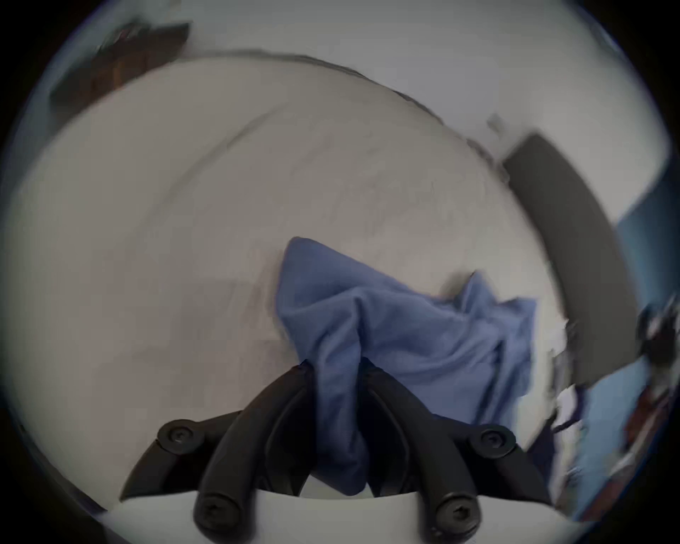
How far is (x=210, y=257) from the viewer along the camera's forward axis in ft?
0.373

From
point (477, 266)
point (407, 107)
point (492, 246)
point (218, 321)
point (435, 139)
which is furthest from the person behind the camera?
point (407, 107)

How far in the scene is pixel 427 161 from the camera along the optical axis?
0.328 metres

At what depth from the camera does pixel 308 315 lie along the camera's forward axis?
112 millimetres

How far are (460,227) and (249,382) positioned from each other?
0.313m

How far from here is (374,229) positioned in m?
0.180

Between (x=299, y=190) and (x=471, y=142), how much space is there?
1.381 meters

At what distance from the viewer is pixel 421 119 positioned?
1.840ft

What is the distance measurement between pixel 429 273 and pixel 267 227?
15.4cm

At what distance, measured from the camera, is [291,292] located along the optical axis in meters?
0.121

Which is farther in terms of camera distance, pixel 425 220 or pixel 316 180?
pixel 425 220

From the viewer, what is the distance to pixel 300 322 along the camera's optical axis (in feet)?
0.368

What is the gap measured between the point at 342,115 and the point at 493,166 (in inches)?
44.54

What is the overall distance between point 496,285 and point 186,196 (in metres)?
0.389

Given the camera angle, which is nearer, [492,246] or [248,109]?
[248,109]

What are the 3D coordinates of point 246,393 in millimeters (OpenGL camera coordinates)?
(-54, -70, -94)

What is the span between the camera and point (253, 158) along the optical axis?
0.163 m

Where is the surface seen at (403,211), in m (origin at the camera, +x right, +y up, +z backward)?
(0.071, 0.069, -0.212)

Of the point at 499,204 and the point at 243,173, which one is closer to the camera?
the point at 243,173

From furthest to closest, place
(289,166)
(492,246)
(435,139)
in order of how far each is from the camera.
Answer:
(435,139)
(492,246)
(289,166)

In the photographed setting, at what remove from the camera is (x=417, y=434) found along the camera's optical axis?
4.6cm

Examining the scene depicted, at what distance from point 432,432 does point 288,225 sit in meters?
0.149

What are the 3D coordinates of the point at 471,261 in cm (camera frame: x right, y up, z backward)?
(17.8, 1.5, -23.6)
